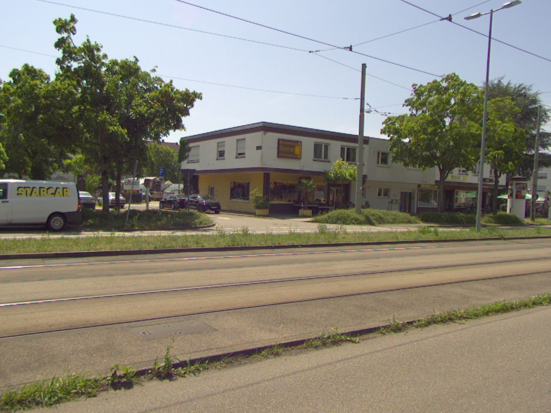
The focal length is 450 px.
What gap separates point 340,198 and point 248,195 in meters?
7.76

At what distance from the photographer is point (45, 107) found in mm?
18631

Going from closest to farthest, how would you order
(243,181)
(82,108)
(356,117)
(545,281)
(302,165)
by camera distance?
1. (545,281)
2. (82,108)
3. (356,117)
4. (302,165)
5. (243,181)

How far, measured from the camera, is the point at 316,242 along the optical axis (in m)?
14.5

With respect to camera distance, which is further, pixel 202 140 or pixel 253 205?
pixel 202 140

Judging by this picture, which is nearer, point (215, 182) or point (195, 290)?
point (195, 290)

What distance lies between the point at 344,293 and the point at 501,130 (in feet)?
113

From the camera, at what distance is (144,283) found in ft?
24.4

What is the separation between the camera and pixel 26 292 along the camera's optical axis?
21.0ft

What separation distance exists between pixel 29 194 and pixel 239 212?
20.0m

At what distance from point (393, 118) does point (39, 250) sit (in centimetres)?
3437

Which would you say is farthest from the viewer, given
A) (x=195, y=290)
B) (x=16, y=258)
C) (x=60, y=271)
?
(x=16, y=258)

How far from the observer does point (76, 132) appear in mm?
20064

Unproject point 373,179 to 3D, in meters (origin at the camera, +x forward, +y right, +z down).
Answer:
(46.01, 9.52, -2.55)

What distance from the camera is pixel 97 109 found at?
68.6 ft

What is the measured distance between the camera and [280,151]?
35.7 m

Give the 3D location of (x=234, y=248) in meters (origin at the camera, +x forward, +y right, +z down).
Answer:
(12.44, -1.18, 1.12)

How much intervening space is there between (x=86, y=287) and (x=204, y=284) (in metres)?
1.99

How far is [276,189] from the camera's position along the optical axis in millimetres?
47614

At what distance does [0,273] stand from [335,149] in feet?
113

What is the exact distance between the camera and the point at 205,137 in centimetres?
4110

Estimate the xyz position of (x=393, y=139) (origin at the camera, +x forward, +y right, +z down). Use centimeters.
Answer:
(4001, 997, -548)

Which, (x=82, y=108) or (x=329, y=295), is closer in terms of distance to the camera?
(x=329, y=295)
